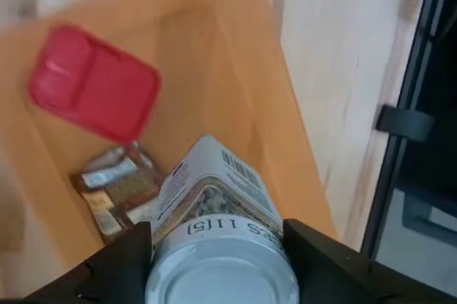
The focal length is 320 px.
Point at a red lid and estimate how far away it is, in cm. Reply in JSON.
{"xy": [93, 85], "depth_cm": 17.4}
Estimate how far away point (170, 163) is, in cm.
27.4
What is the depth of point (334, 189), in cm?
31.5
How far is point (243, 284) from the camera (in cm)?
9.0
